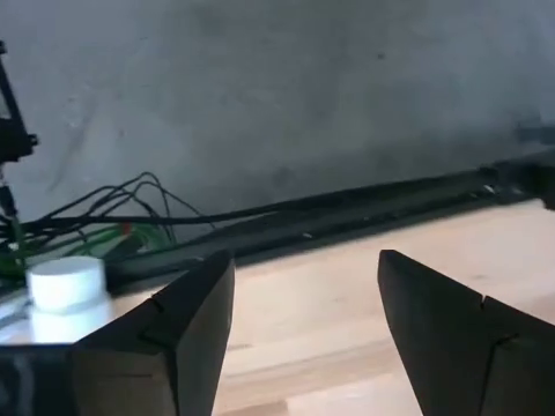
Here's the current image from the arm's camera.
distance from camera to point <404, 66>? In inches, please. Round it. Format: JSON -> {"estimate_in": 41}
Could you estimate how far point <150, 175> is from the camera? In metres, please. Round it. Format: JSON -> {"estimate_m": 1.10}
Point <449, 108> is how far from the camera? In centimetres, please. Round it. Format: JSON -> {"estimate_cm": 107}
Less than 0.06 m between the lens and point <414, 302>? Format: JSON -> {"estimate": false}
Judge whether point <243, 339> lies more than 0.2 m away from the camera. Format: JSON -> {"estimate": true}
